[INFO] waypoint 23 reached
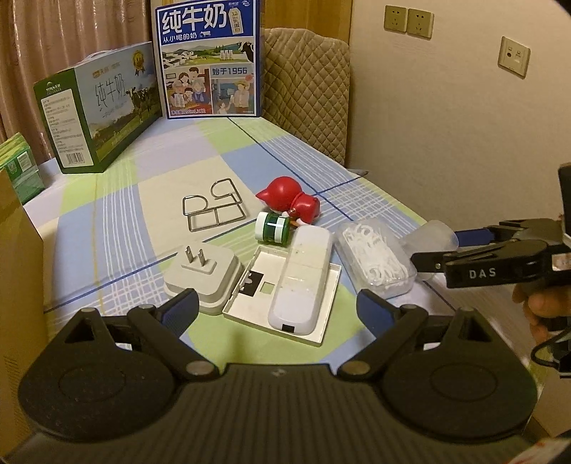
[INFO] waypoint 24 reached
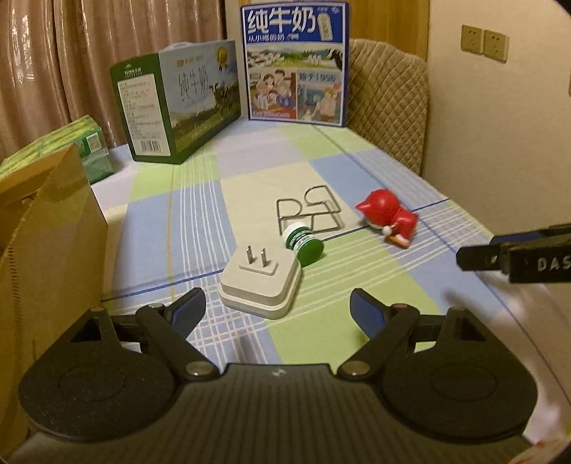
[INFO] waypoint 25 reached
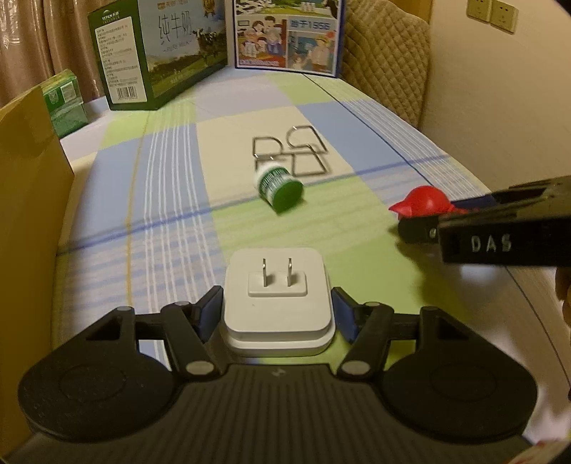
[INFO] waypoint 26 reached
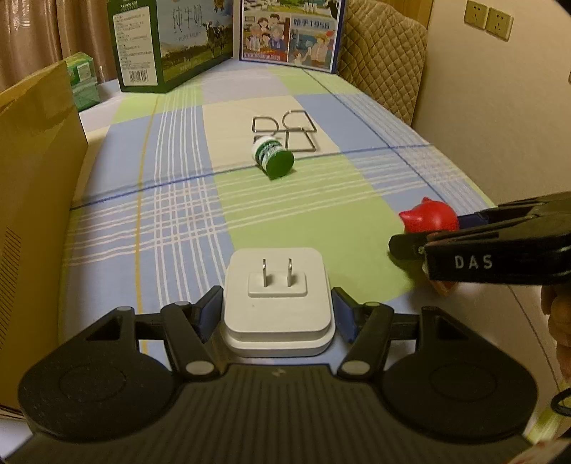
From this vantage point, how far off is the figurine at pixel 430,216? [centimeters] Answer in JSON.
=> {"result_cm": 16.9}
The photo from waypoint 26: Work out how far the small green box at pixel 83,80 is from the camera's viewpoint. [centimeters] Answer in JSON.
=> {"result_cm": 33.0}
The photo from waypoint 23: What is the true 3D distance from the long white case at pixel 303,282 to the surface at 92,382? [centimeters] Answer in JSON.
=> {"result_cm": 19.8}
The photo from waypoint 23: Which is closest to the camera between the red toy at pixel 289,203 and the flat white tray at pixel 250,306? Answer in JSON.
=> {"result": "flat white tray"}
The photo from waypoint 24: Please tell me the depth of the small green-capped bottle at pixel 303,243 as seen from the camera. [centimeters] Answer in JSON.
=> {"result_cm": 25.0}
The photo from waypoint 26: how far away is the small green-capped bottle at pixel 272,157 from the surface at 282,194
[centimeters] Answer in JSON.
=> {"result_cm": 3.6}
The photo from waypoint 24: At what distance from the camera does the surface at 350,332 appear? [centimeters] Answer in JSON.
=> {"result_cm": 20.2}
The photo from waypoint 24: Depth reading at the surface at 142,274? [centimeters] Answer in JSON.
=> {"result_cm": 25.6}
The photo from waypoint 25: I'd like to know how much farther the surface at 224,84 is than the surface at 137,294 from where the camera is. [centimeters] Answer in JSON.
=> {"result_cm": 27.5}
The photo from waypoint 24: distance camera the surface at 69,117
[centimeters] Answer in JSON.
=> {"result_cm": 99.5}
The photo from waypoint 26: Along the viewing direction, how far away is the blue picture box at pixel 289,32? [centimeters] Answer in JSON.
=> {"result_cm": 46.4}
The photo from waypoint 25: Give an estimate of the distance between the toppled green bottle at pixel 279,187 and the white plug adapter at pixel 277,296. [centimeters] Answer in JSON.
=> {"result_cm": 9.9}
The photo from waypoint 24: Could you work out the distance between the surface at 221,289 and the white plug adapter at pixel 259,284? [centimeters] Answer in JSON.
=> {"result_cm": 3.9}
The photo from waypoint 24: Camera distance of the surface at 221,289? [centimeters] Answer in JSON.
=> {"result_cm": 22.7}
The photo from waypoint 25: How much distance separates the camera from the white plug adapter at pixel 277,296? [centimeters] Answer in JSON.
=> {"result_cm": 13.3}
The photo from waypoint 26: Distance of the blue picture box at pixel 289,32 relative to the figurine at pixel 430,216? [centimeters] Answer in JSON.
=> {"result_cm": 51.3}
